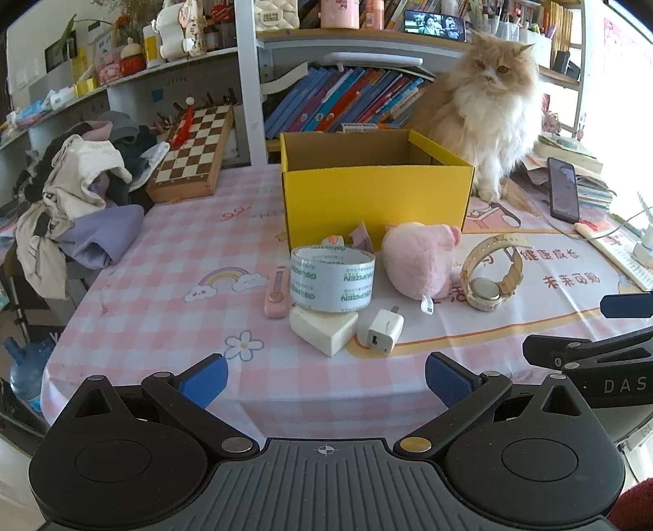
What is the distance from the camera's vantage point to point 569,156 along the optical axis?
50.6 centimetres

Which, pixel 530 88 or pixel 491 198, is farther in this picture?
pixel 491 198

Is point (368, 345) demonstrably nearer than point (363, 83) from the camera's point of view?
Yes

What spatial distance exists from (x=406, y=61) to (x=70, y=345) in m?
0.80

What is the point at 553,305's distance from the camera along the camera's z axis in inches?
12.06

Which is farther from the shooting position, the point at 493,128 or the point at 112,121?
the point at 112,121

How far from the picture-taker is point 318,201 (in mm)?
337

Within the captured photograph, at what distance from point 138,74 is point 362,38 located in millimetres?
576

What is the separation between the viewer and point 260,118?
616mm

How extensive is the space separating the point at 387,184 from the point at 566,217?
444 mm

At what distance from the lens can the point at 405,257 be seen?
0.953 ft

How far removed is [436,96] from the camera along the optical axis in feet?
1.58

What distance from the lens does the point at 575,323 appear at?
0.28 meters

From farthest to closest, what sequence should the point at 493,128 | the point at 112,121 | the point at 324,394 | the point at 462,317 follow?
the point at 112,121 → the point at 493,128 → the point at 462,317 → the point at 324,394

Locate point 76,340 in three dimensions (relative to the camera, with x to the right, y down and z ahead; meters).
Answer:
(-0.311, 0.072, 0.277)

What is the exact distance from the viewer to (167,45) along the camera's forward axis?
42.7cm

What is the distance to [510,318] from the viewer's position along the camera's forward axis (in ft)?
0.97

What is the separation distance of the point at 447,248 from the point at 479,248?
1.35 inches

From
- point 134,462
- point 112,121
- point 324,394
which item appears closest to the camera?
point 134,462

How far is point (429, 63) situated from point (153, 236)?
32.41 inches

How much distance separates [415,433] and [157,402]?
7.0 cm

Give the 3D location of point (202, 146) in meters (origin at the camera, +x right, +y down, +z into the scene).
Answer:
(-0.267, -0.290, 0.566)

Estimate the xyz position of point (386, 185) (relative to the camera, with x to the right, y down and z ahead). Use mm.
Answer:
(67, -110, 334)
